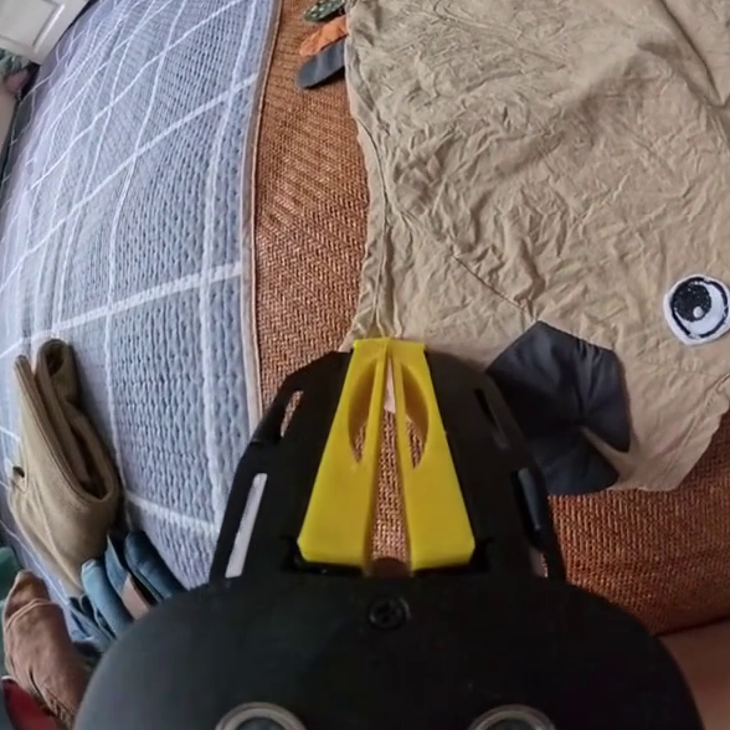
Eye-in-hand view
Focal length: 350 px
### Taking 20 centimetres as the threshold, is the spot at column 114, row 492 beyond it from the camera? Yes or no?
yes

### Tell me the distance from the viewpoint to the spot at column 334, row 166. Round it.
approx. 26 centimetres

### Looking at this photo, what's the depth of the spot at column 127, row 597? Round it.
approx. 33 centimetres

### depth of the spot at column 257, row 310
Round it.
approx. 28 centimetres

